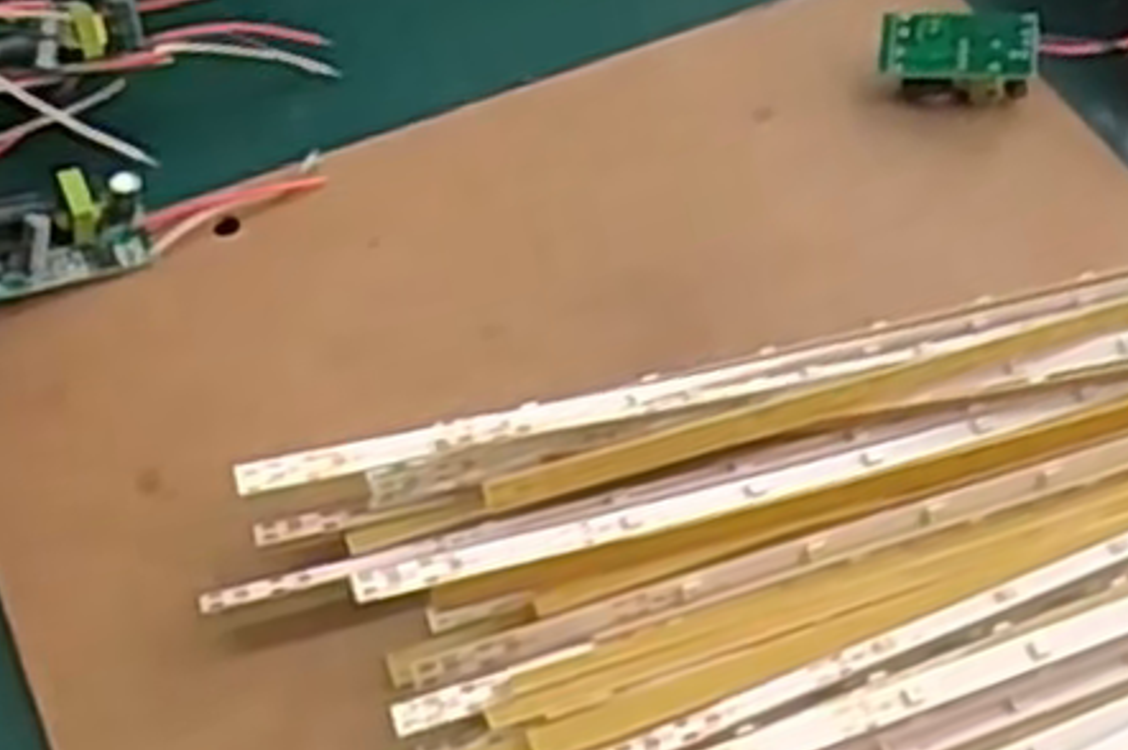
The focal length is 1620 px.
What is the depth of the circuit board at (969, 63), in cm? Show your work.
Endpoints: (878, 55), (1039, 56)
Actual size ≈ 4.0 cm
Size in the image = sqrt((1039 - 878)^2 + (56 - 55)^2) = 161 px
Distance = focal length * actual size / size in the image = 1620 * 4.0 / 161 = 40.2 cm
